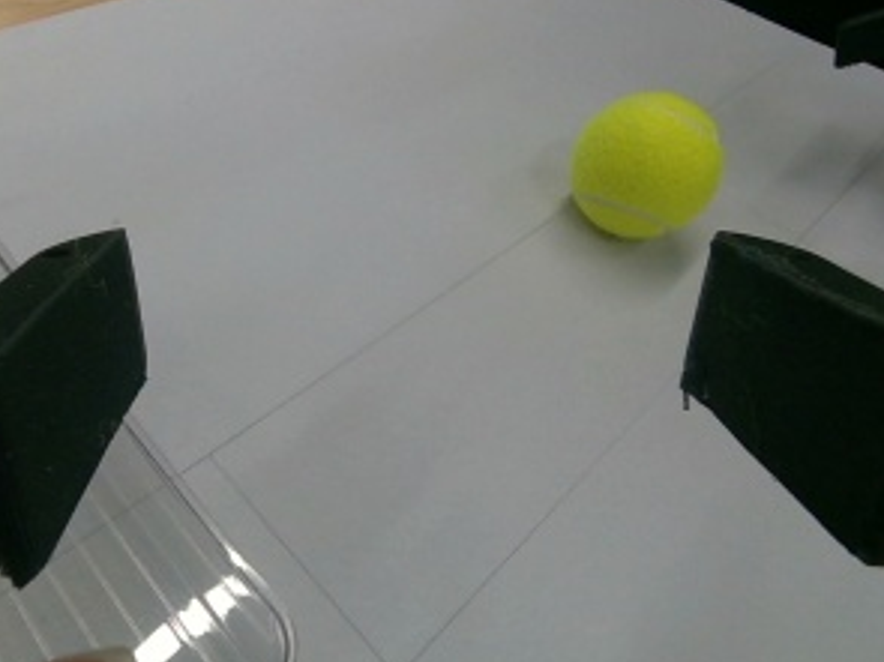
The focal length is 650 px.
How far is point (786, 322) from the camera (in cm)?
7.8
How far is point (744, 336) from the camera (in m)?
0.085
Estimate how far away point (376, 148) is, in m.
0.342
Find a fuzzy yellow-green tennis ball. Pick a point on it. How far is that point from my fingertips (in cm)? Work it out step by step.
Where the fingertips would meet: pixel (403, 292), depth ≈ 10.8 cm
Fuzzy yellow-green tennis ball: pixel (651, 151), depth ≈ 27.7 cm
Forward = object depth − fingertip depth = 27.7 − 10.8 = 16.9 cm
Right of the fingertips ≈ 11.4 cm
Down from the fingertips ≈ -6.8 cm
Straight-line distance = √(forward² + right² + down²) = √(16.9² + 11.4² + (-6.8)²) = 21.5 cm
